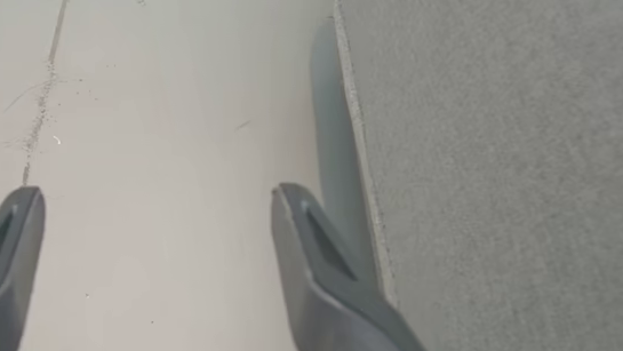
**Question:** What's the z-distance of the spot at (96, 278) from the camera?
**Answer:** ~37.7 centimetres

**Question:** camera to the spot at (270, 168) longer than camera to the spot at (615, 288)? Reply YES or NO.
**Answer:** YES

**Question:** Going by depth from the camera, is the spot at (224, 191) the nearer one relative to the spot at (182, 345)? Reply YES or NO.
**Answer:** NO

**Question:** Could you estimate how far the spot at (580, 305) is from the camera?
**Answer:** ~16.9 centimetres

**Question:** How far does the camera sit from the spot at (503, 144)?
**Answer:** ~19.8 centimetres

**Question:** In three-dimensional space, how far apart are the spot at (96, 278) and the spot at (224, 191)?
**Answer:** ~11.5 centimetres

